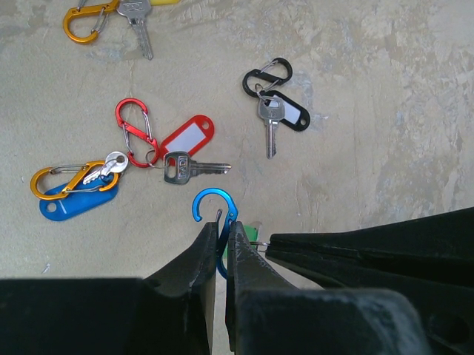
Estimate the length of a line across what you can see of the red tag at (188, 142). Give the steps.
Real size: about 2.2 cm
Edges: (177, 128), (196, 152)
Apparent size = sqrt((196 - 177)^2 + (152 - 128)^2) = 31 px
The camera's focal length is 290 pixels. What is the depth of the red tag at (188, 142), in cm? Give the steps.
Depth = focal length * real size / apparent size = 290 * 2.2 / 31 = 20.6 cm
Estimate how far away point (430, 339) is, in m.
0.081
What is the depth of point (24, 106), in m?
0.185
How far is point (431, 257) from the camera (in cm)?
9.0
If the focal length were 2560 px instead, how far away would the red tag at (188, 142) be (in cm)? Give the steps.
Depth = focal length * real size / apparent size = 2560 * 2.2 / 31 = 181.7 cm
